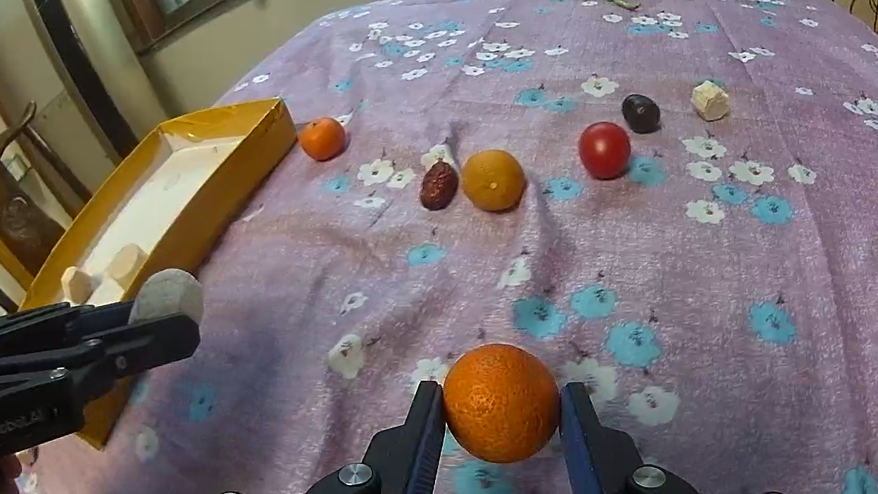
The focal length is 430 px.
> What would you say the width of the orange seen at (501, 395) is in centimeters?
Close to 3.1 centimetres.
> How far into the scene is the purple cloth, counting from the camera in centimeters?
I'd say 16.7 centimetres.
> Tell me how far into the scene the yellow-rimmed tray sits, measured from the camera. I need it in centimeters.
Somewhere near 33.2 centimetres.
